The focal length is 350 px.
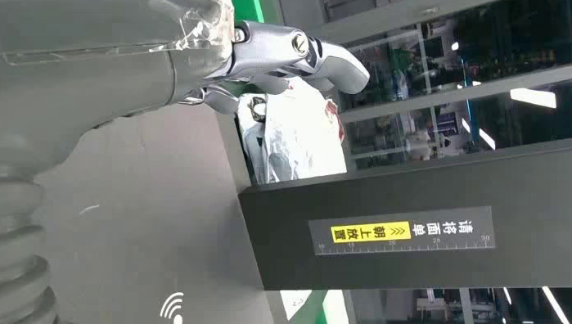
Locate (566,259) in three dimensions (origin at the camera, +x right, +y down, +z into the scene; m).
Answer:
(0.286, 0.100, 0.363)

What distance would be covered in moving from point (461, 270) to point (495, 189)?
101 mm

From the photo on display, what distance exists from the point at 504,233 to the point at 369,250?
0.146m

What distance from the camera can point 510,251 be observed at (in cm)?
37.9

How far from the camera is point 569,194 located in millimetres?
349

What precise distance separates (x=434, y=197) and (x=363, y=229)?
0.296 ft

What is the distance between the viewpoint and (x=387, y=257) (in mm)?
429

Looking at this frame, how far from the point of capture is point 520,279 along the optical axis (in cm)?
38.2

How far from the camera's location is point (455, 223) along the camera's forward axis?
0.392 metres

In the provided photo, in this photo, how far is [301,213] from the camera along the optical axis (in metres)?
0.457

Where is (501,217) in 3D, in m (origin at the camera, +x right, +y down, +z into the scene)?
(0.226, 0.058, 0.375)

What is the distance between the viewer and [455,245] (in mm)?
398

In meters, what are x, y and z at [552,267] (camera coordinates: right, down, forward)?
(0.276, 0.110, 0.369)

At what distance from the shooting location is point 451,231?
15.60 inches

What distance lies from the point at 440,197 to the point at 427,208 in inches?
0.74

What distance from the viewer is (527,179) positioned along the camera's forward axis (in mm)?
359

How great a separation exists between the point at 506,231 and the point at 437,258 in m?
0.077

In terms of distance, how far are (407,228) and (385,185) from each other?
0.057 metres
